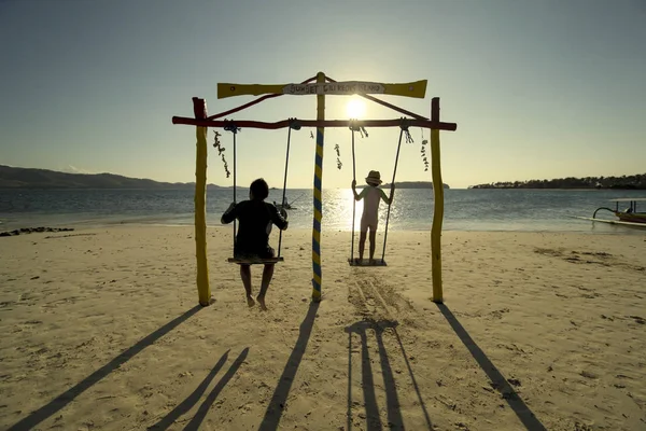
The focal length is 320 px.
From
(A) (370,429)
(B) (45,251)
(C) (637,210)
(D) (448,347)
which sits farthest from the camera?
(C) (637,210)

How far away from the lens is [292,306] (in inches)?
233

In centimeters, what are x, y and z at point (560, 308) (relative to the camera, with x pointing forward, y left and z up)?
(572, -418, -164)

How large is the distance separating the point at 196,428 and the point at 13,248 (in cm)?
1351

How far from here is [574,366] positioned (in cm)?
384

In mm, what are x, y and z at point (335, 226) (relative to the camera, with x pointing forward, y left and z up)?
(25625, -977, -892)

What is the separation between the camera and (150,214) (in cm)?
3322

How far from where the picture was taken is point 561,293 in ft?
21.5

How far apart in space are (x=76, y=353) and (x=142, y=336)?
75 cm

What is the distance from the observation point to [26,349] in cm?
419

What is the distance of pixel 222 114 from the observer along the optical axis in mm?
5727

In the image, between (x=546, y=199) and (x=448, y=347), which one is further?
(x=546, y=199)

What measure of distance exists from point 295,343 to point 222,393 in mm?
1323

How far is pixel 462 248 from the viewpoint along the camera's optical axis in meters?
12.0

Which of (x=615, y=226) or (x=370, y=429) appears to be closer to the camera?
(x=370, y=429)

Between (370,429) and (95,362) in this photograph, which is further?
(95,362)

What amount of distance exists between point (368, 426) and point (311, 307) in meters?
3.06

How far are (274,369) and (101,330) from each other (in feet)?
9.47

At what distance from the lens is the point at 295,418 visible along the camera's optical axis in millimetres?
2984

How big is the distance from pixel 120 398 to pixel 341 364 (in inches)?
92.8

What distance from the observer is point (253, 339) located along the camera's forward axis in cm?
455

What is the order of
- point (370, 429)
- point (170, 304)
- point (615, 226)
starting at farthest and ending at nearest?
point (615, 226), point (170, 304), point (370, 429)

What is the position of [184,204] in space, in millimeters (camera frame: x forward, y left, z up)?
(54844, 23371, 1910)
